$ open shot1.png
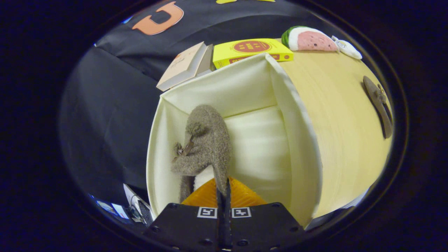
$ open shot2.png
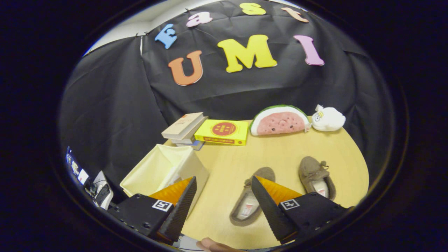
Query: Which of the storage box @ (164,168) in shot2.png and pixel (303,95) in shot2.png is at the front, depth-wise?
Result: storage box @ (164,168) in shot2.png
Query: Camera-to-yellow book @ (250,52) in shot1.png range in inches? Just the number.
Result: 11.0
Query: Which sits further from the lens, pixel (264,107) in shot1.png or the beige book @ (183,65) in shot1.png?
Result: beige book @ (183,65) in shot1.png
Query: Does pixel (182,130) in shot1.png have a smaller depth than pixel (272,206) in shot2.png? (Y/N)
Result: N.
